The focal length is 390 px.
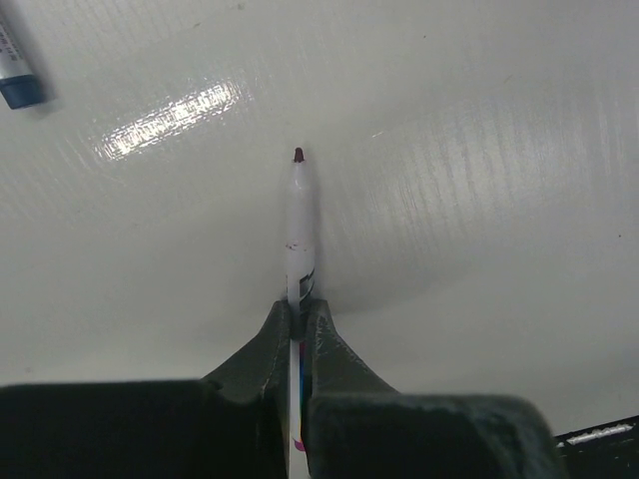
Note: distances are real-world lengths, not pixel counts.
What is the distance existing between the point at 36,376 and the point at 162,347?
5.8 cm

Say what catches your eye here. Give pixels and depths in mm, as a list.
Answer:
- pen [300,214]: 123 mm

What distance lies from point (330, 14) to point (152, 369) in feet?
0.478

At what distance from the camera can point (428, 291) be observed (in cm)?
14.2

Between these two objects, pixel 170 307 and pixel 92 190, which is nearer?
pixel 92 190

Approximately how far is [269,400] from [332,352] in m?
0.034

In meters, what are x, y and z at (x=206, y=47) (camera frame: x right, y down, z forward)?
(-0.033, -0.054, 0.106)

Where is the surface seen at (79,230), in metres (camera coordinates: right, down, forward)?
(-0.083, -0.004, 0.131)

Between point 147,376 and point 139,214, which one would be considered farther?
point 147,376

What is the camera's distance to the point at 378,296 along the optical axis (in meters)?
0.142

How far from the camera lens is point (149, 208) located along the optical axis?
127 mm

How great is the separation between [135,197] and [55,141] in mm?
28

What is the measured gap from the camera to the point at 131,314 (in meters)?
0.146

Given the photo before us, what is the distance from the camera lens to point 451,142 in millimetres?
117

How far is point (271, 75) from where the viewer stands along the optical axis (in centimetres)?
10.9

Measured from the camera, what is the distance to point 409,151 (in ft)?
0.389

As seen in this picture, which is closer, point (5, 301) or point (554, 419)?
point (5, 301)

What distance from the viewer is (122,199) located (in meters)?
0.126
